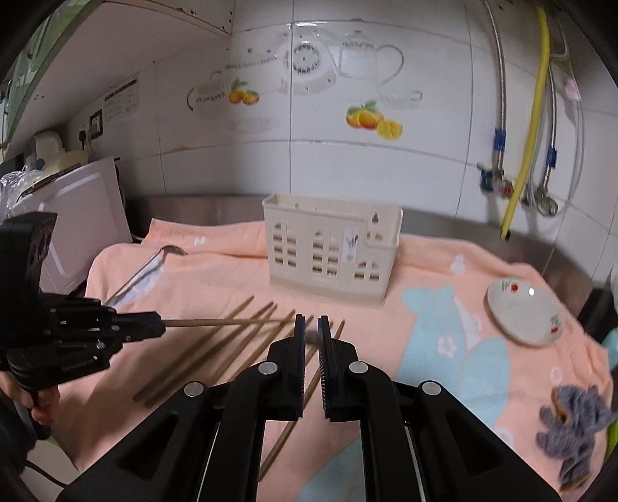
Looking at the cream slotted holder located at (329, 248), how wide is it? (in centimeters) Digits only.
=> 18.7
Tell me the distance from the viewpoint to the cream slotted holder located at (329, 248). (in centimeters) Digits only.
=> 32.1
